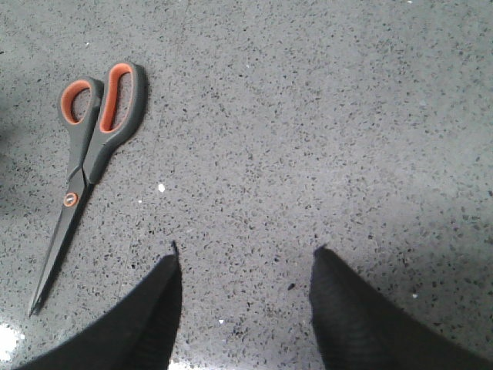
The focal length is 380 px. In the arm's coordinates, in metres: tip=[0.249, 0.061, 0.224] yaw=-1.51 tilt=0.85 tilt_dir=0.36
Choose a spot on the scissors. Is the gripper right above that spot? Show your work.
Scissors: at (88, 162)
Spot straight below the gripper: (315, 311)
Error right in the picture ~ -0.153 m
Error up in the picture ~ 0.114 m
Picture right, in the arm's axes = (cos(yaw), sin(yaw)) = (cos(-1.51), sin(-1.51)) = (0.061, -0.998)
Picture up, in the arm's axes = (-sin(yaw), cos(yaw)) = (0.998, 0.061)
Move = error right * picture right + error up * picture up = -0.153 * (0.061, -0.998) + 0.114 * (0.998, 0.061) = (0.104, 0.160) m
Goal = tip + move = (0.249, 0.061) + (0.104, 0.160) = (0.353, 0.221) m
Length of the move = sqrt(0.104**2 + 0.160**2) = 0.191 m
Lined up (within 0.02 m)? 0.191 >= 0.02, so no
